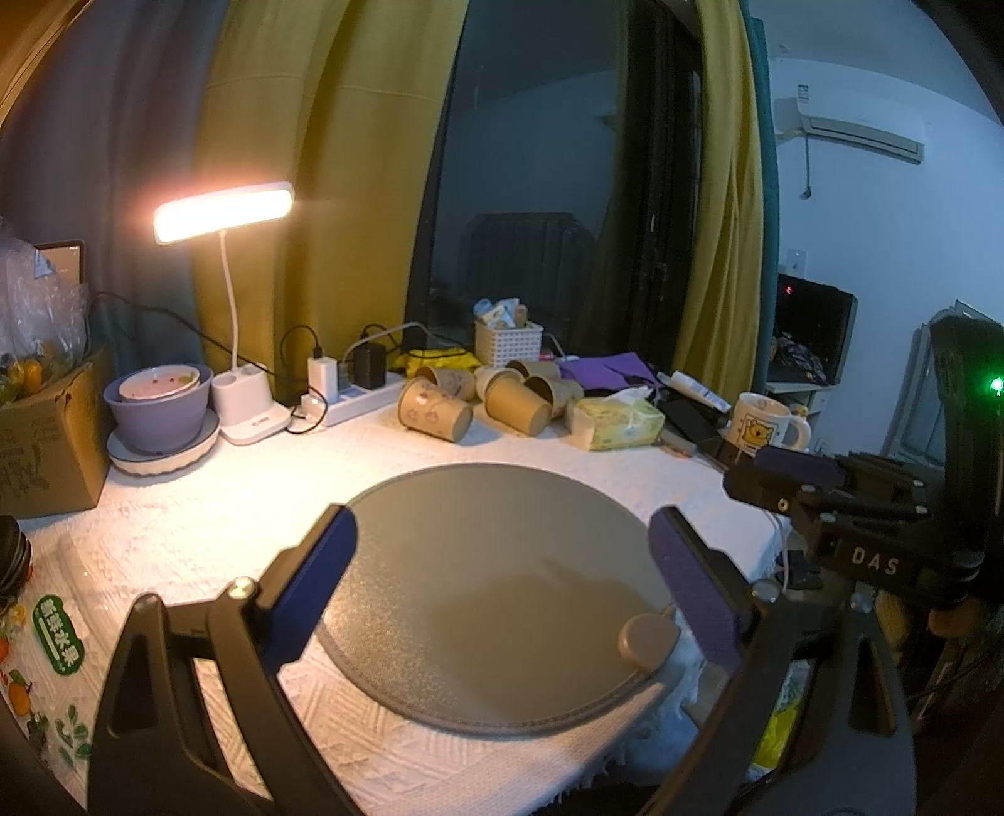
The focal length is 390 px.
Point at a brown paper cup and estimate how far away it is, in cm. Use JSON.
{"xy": [510, 403], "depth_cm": 54.1}
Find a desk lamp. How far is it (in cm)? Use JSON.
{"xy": [249, 412], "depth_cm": 45.8}
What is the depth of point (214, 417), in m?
0.419
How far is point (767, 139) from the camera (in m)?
0.862
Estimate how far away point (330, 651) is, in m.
0.201
